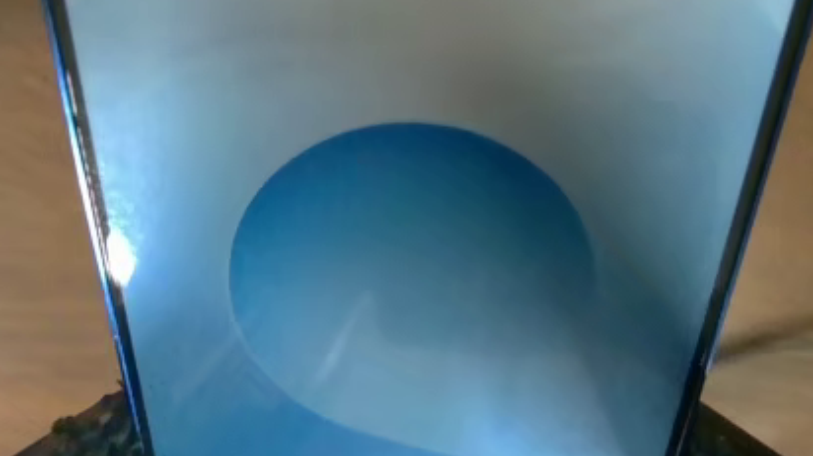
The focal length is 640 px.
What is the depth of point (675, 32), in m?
0.063
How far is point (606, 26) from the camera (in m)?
0.063
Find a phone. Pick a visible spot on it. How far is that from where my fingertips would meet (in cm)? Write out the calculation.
Where the fingertips would meet: pixel (415, 431), depth ≈ 9.5 cm
Phone: pixel (427, 56), depth ≈ 6.6 cm
Forward = object depth - fingertip depth = 6.6 - 9.5 = -2.9 cm
Right of the fingertips ≈ 0.2 cm
Down from the fingertips ≈ -4.9 cm
Total distance = sqrt(forward^2 + right^2 + down^2) = sqrt((-2.9)^2 + 0.2^2 + (-4.9)^2) = 5.7 cm
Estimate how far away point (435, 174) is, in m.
0.071
